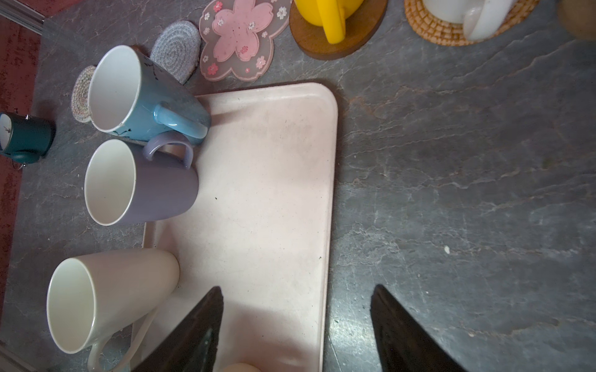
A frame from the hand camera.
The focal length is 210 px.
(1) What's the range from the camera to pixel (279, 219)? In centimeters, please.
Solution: It's 24.3 cm away.
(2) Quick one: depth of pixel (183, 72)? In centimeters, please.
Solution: Somewhere near 31.7 cm.
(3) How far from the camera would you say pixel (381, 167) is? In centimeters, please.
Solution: Approximately 21.1 cm.
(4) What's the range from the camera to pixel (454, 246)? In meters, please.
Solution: Pixel (454, 246) sits about 0.185 m away.
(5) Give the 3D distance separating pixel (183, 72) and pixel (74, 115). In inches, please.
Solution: Best guess: 11.5 in.
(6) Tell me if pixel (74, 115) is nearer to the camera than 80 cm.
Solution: Yep
